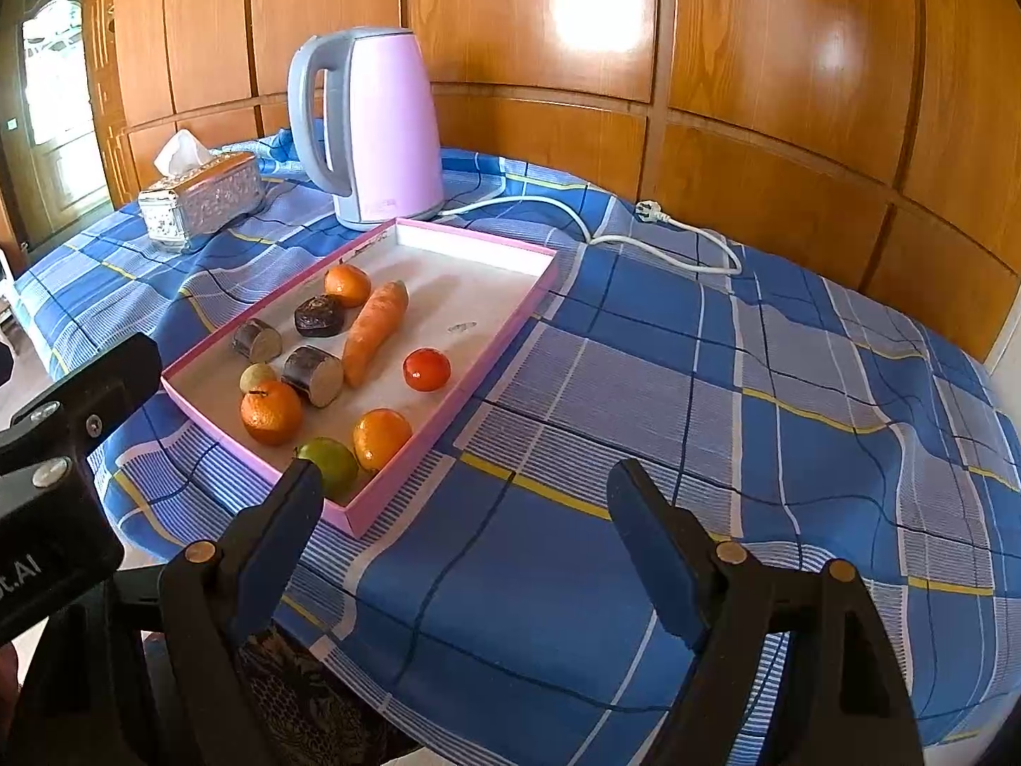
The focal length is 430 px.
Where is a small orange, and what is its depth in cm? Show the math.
Location: (381, 430)
Edge pixels: (357, 459), (398, 413)
Apparent size = √((398 - 357)² + (459 - 413)²) = 62 px
Real size ≈ 3.3 cm
Depth = focal length · real size / apparent size = 430 · 3.3 / 62 = 22.9 cm
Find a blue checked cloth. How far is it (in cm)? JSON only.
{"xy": [807, 418], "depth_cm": 26.5}
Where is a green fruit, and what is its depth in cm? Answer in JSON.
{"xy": [334, 459], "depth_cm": 20.9}
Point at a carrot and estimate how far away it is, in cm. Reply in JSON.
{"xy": [385, 310], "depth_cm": 31.7}
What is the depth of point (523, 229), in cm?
46.6
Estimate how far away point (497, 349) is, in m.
0.295
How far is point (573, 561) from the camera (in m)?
0.191
